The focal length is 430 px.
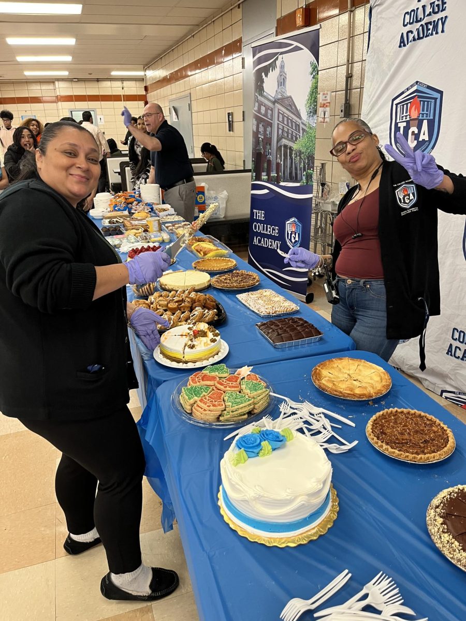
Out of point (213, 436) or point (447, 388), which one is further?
point (447, 388)

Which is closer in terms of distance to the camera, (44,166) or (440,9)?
(44,166)

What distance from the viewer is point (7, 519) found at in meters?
1.99

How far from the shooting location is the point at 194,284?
2.34 metres

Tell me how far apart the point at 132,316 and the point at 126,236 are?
2.09 meters

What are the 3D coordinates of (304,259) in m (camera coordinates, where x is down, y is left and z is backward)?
(-0.26, -0.37, -2.18)

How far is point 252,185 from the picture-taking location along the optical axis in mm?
4617

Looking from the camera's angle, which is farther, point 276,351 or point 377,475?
point 276,351

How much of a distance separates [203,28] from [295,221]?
5191 millimetres

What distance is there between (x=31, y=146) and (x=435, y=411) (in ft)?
14.9

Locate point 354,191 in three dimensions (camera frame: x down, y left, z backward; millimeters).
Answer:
(-580, -592, -2082)

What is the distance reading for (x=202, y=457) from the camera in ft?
3.73

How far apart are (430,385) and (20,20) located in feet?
24.0

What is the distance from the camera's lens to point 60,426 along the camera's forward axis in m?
1.28

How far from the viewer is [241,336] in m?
1.84

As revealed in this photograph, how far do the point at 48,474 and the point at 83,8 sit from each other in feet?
20.4

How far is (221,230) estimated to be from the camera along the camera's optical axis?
6.05m

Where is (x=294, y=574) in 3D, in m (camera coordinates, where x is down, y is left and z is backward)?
(0.51, -0.12, -0.83)

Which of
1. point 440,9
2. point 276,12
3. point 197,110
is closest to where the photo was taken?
point 440,9

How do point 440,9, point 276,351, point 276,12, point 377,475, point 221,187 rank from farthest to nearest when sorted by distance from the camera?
point 221,187, point 276,12, point 440,9, point 276,351, point 377,475

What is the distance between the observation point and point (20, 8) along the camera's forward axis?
5.66 metres

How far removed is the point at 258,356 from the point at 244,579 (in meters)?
0.91

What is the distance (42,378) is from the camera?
3.94 ft
